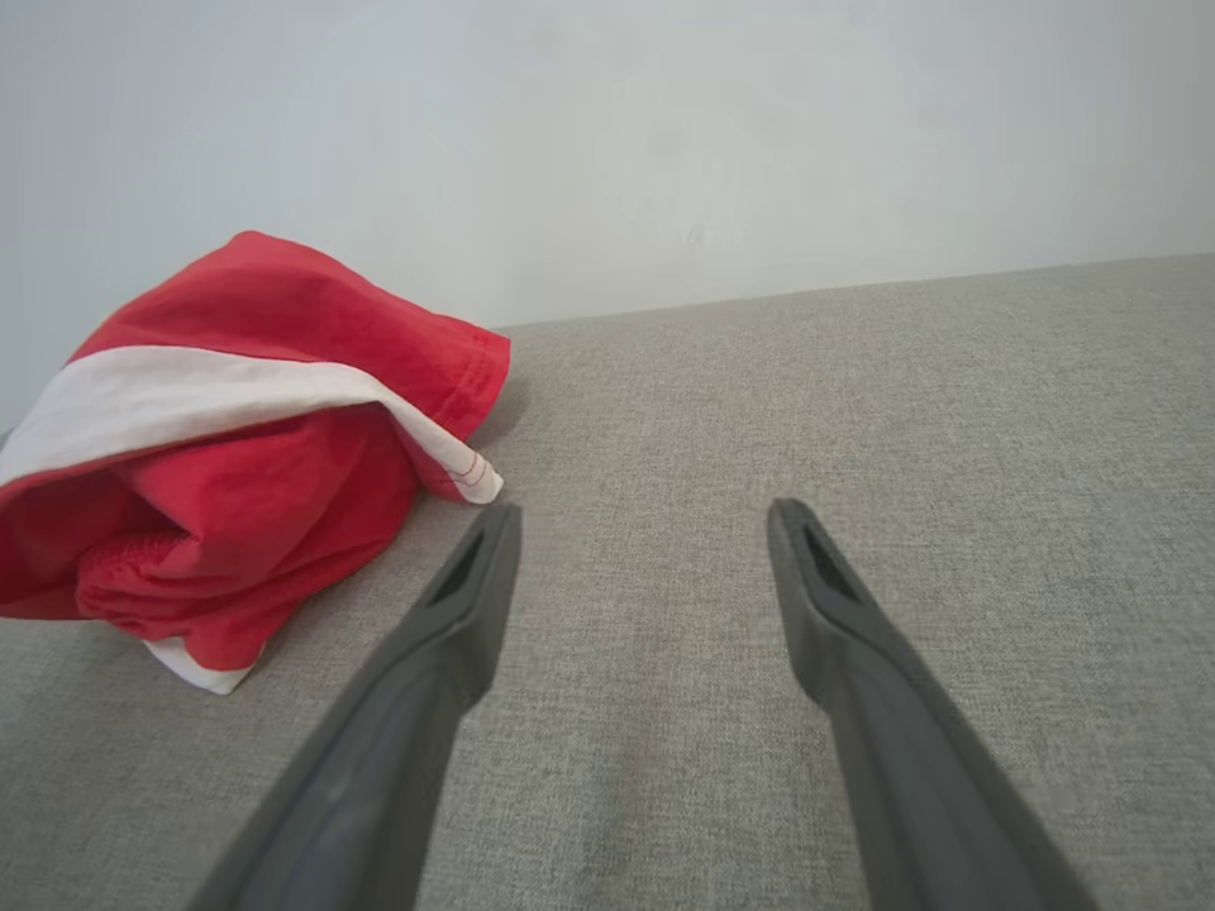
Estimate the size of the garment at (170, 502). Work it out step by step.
Real size ≈ 17.7 cm
Opposite edges: (15, 617), (430, 312)
Apparent size = √((430 − 15)² + (617 − 312)²) = 515 px
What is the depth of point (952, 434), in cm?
23.6
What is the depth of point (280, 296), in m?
0.219
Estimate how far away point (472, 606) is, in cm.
8.7
